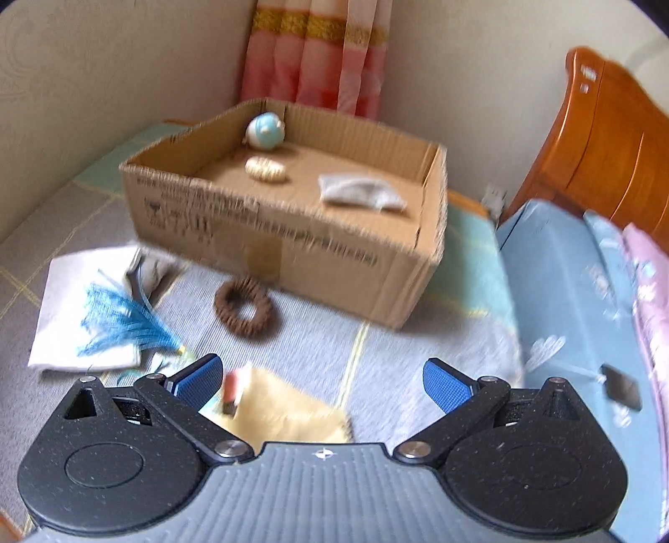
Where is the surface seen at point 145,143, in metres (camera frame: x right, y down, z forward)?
(-0.271, -0.216, 0.376)

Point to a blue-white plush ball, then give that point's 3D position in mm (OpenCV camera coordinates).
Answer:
(265, 131), at (-73, -189, 340)

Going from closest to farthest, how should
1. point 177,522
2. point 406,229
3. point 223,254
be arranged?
1. point 177,522
2. point 223,254
3. point 406,229

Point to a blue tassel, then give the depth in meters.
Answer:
[121,321], 0.179 meters

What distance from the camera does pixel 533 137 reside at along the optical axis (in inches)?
33.80

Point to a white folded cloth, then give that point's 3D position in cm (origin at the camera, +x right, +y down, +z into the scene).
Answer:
(75,301), at (-19.2, 1.1, 18.2)

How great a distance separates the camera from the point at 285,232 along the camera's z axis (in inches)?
7.76

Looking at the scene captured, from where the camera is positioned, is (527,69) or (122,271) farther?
(527,69)

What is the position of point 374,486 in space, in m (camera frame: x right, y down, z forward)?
(0.008, 0.035, 0.046)

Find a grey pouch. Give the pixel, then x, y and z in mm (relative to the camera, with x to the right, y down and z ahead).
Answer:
[359,192], at (34, -95, 301)

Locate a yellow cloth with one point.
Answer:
(284, 409)

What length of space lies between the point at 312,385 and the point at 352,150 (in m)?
0.312

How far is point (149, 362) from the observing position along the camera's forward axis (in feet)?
0.606

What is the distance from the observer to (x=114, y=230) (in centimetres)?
25.6

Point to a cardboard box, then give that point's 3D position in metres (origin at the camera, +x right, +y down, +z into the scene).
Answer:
(292,247), at (-0.022, -0.026, 0.204)

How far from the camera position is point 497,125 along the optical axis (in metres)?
0.883

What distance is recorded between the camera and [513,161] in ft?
3.139

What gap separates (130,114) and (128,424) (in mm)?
522

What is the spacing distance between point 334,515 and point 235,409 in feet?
0.508

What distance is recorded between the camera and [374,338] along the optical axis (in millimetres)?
231

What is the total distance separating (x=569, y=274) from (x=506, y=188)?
23.50 inches

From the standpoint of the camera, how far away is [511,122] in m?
0.856

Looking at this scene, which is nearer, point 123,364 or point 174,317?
point 123,364
